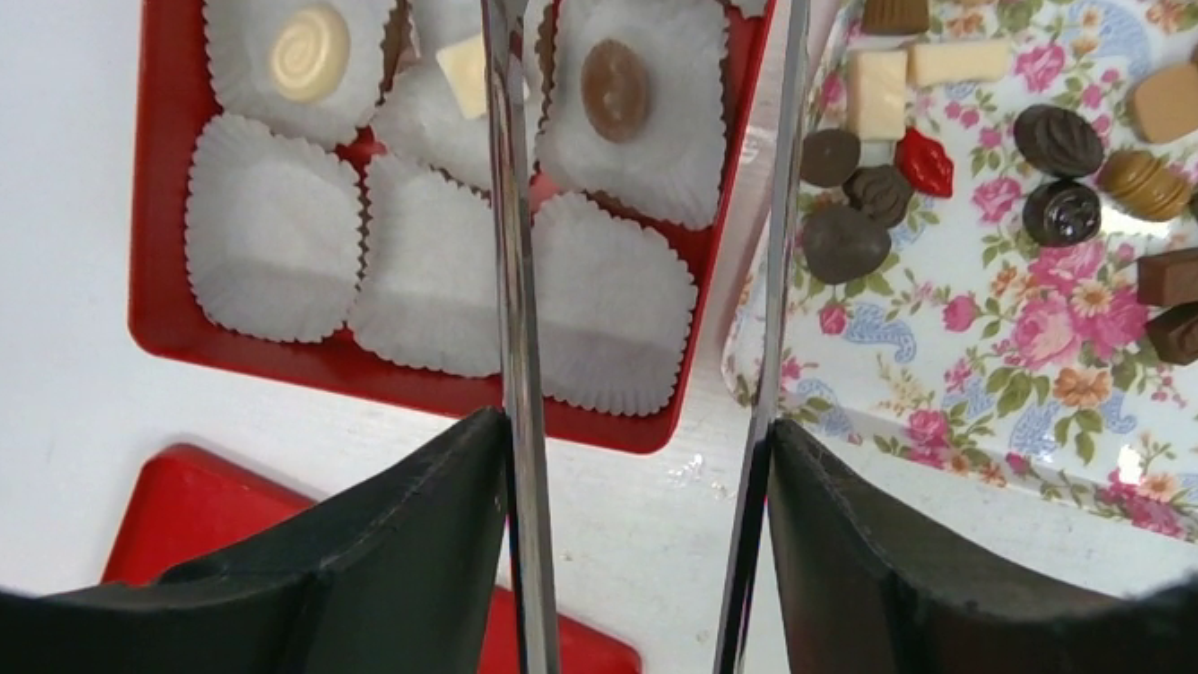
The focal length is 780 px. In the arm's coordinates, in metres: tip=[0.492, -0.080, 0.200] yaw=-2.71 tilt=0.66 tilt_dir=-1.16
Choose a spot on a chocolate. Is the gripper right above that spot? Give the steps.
Chocolate: at (1055, 140)
Where the gripper would land: (647, 287)
Error right in the image: about 0.159 m
Error up in the image: about 0.061 m
Image right, in the arm's axes = (cos(yaw), sin(yaw)) = (cos(-2.71), sin(-2.71)) = (-0.908, -0.418)
Image up, in the arm's axes = (-sin(yaw), cos(yaw)) = (0.418, -0.908)
Move = error right * image right + error up * image up = 0.159 * (-0.908, -0.418) + 0.061 * (0.418, -0.908) = (-0.119, -0.122) m
Target = tip + move = (0.492, -0.080) + (-0.119, -0.122) = (0.373, -0.202) m
Distance to move = sqrt((-0.119)^2 + (-0.122)^2) = 0.170 m
Lined up (within 0.02 m)? 0.170 >= 0.02, so no
